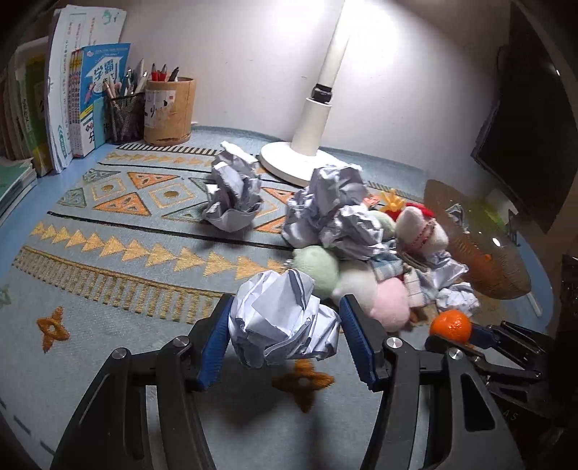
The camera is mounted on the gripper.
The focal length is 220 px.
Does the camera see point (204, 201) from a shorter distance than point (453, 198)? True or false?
True
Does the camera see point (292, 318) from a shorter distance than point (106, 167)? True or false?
True
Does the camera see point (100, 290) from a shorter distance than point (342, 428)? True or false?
False
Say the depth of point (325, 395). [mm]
125 mm
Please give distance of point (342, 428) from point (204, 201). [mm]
256 mm
